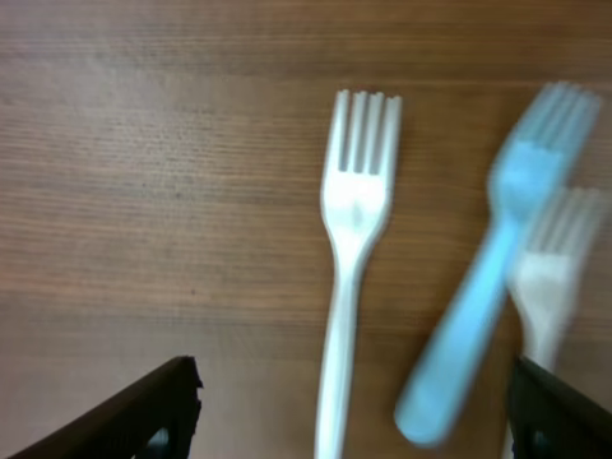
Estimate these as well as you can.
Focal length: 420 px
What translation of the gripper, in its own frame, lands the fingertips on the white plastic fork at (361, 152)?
Right: 0.3 cm; up: 2.7 cm; forward: 9.2 cm
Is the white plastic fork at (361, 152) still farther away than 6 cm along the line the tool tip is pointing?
Yes
